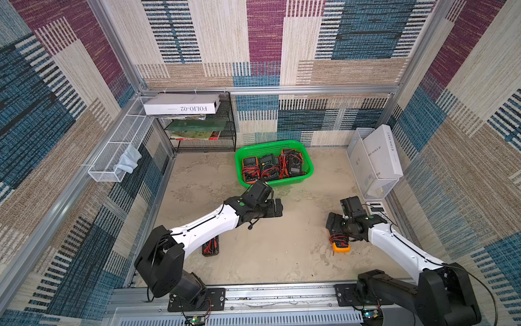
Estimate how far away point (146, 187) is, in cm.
100.8
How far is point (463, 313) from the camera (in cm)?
41.0
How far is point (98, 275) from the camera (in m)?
0.712
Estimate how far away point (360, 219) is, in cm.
63.6
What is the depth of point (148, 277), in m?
0.436
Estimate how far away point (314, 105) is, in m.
1.061
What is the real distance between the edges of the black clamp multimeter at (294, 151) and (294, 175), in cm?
11.5
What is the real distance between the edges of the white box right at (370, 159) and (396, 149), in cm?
11.3
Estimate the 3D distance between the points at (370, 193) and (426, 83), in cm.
50.3
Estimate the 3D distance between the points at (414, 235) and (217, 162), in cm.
103.2
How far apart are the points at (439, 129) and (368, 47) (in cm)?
42.2
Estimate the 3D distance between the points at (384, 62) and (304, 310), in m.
1.043
